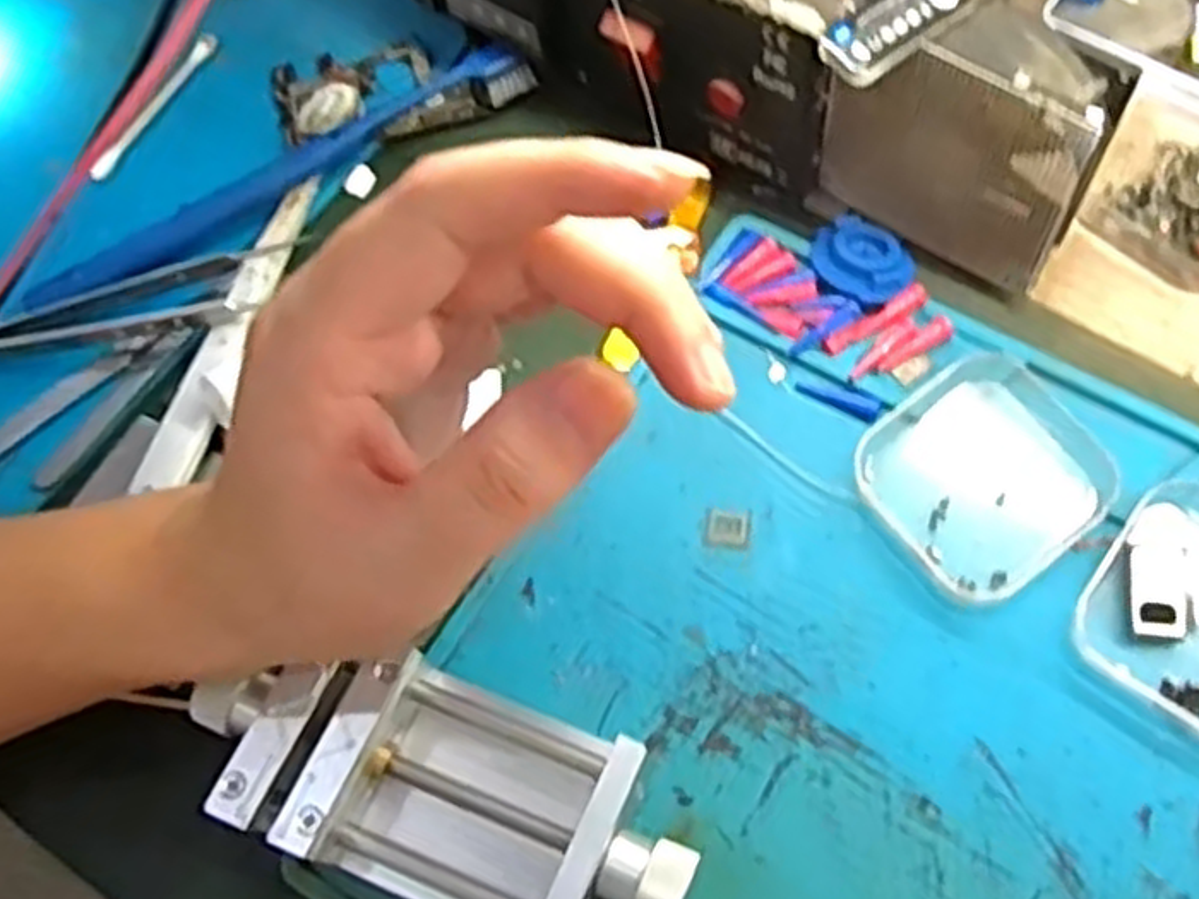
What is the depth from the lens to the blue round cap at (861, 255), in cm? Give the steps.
Opposite edges: (816, 233), (911, 283)
Physical size across the line of sight ≈ 3.6 cm
Size in pixels = √((911 - 816)² + (283 - 233)²) = 107 px
Focal length ≈ 1120 px
Distance from the camera = focal length × physical size / size in pixels = 1120 × 3.6 / 107 = 37.7 cm
